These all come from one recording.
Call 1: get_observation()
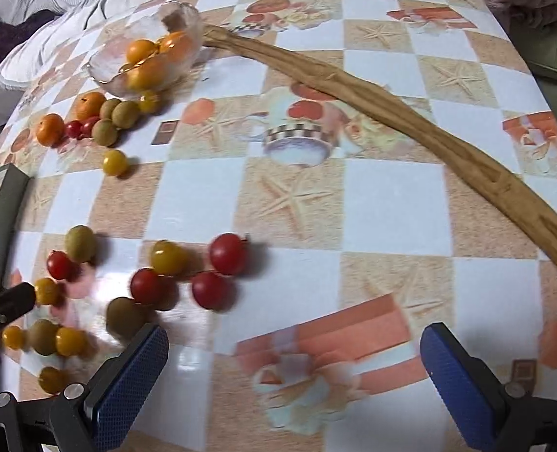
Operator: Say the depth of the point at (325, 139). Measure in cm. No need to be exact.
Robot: 20
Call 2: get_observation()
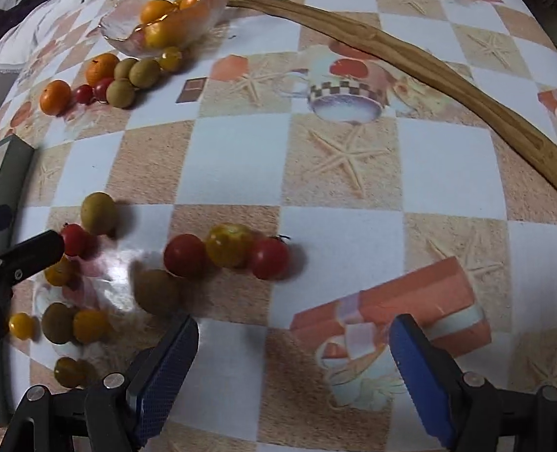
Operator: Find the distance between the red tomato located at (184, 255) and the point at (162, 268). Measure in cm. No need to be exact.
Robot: 3
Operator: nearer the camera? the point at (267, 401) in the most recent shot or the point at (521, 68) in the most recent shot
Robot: point at (267, 401) in the most recent shot
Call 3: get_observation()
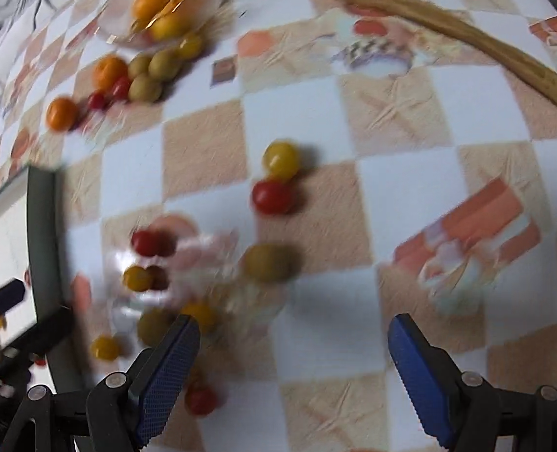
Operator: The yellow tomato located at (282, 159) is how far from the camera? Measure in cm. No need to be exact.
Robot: 16
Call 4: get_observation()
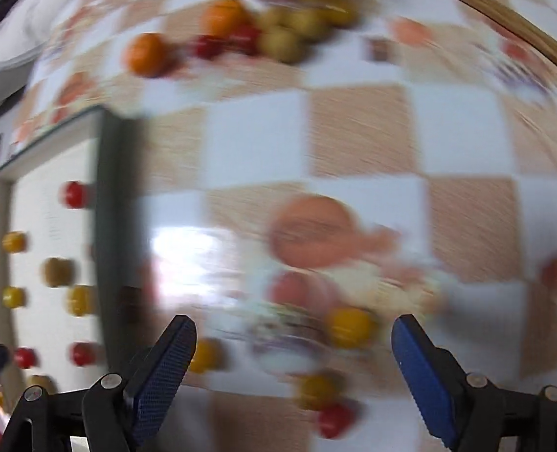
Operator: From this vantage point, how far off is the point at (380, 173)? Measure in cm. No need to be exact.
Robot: 16
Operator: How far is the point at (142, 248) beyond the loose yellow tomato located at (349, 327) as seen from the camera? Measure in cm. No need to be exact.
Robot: 5
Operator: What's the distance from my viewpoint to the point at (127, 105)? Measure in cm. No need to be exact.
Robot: 21
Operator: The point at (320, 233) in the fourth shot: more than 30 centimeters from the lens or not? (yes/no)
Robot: no
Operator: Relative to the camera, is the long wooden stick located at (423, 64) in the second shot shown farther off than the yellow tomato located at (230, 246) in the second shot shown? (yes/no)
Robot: yes
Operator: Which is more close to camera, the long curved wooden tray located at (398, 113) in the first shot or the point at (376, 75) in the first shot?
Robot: long curved wooden tray located at (398, 113) in the first shot
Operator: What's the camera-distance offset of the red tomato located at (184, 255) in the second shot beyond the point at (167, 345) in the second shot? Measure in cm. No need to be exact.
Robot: 6
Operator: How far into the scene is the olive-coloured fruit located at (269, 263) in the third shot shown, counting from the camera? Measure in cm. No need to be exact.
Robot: 16
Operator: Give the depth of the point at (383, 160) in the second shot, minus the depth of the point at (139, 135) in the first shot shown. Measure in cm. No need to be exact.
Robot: -8
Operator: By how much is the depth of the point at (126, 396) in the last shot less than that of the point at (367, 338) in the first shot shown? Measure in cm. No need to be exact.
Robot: 8
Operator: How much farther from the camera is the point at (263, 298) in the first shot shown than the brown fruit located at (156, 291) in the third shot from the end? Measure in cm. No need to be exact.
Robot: 2
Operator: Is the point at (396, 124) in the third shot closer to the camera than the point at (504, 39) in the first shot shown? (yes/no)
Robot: yes
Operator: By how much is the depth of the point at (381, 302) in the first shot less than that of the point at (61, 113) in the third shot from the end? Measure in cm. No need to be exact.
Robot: 9
